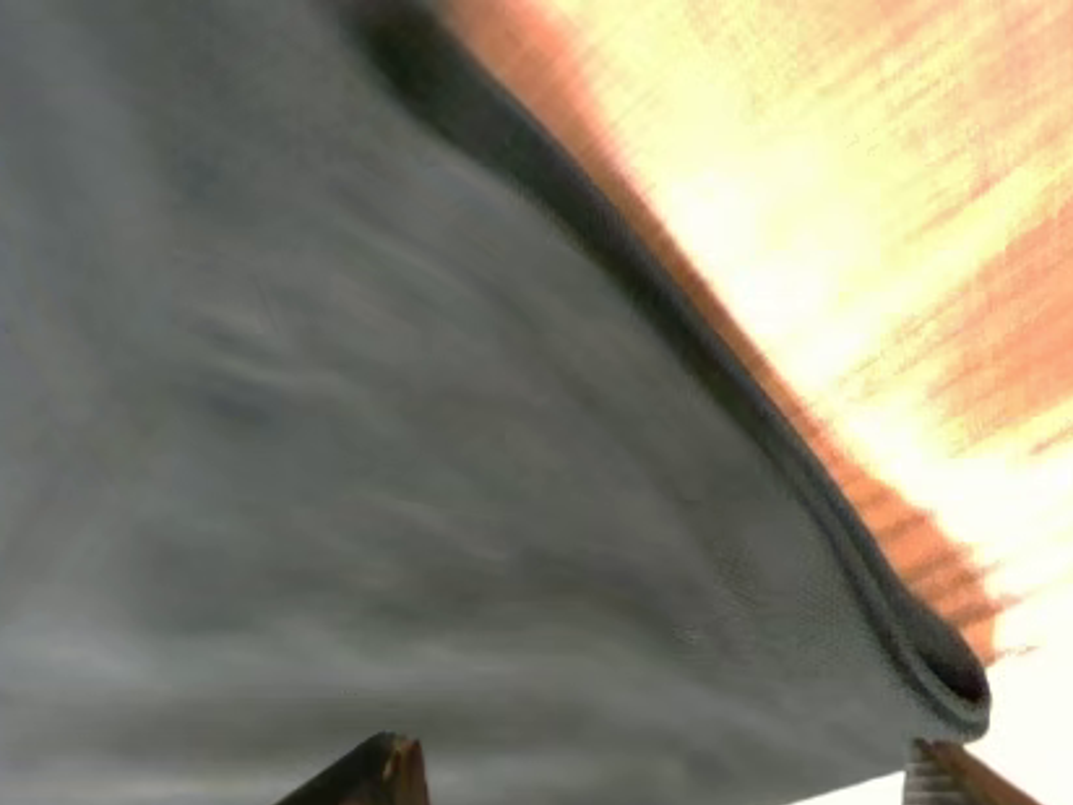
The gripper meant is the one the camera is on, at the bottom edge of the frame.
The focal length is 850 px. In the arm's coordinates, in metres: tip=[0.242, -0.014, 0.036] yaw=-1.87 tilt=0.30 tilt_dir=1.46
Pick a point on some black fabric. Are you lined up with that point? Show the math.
Black fabric: at (311, 480)
Spot straight below the gripper: (752, 554)
Offset right in the picture ≈ -0.085 m
Offset up in the picture ≈ -0.001 m
Picture right, in the arm's axes = (cos(yaw), sin(yaw)) = (cos(-1.87), sin(-1.87)) = (-0.295, -0.956)
Picture up, in the arm's axes = (-sin(yaw), cos(yaw)) = (0.956, -0.295)
Move = offset right × picture right + offset up × picture up = -0.085 × (-0.295, -0.956) + (-0.001) × (0.956, -0.295) = (0.024, 0.082) m
Target = tip + move = (0.242, -0.014) + (0.024, 0.082) = (0.266, 0.068) m
Distance to move = √(0.024² + 0.082²) = 0.085 m
Lined up (within 0.02 m)? 0.085 ≥ 0.02, so no
